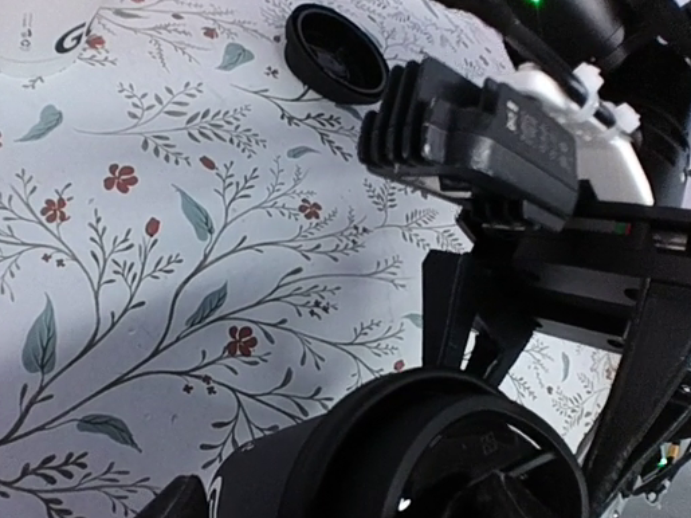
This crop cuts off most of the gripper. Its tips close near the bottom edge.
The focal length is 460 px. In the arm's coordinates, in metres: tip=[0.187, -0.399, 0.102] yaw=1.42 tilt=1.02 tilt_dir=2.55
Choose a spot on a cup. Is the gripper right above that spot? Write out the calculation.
Cup: pixel (38, 2)
Spot straight below the gripper: (343, 501)
Gap right in the picture ≈ -0.121 m
Gap up in the picture ≈ 0.168 m
Picture right, in the arm's axes = (cos(yaw), sin(yaw)) = (cos(1.42), sin(1.42)) = (0.150, 0.989)
Picture up, in the arm's axes = (-sin(yaw), cos(yaw)) = (-0.989, 0.150)
Move = gap right · picture right + gap up · picture up = -0.121 · (0.150, 0.989) + 0.168 · (-0.989, 0.150) = (-0.184, -0.094) m
Target = tip + move = (0.187, -0.399) + (-0.184, -0.094) = (0.003, -0.493) m
Distance to move = √((-0.184)² + (-0.094)²) = 0.207 m
Lined up (within 0.02 m)? 0.207 ≥ 0.02, so no
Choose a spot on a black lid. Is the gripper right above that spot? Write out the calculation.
Black lid: pixel (333, 55)
Spot straight below the gripper: (343, 501)
Gap right in the picture ≈ 0.057 m (as if seen from straight overhead; perspective puts the point's pixel left of the landing spot)
Gap up in the picture ≈ 0.283 m
Picture right, in the arm's axes = (cos(yaw), sin(yaw)) = (cos(1.42), sin(1.42)) = (0.150, 0.989)
Picture up, in the arm's axes = (-sin(yaw), cos(yaw)) = (-0.989, 0.150)
Move = gap right · picture right + gap up · picture up = 0.057 · (0.150, 0.989) + 0.283 · (-0.989, 0.150) = (-0.271, 0.099) m
Target = tip + move = (0.187, -0.399) + (-0.271, 0.099) = (-0.084, -0.300) m
Distance to move = √((-0.271)² + 0.099²) = 0.289 m
Lined up (within 0.02 m)? 0.289 ≥ 0.02, so no
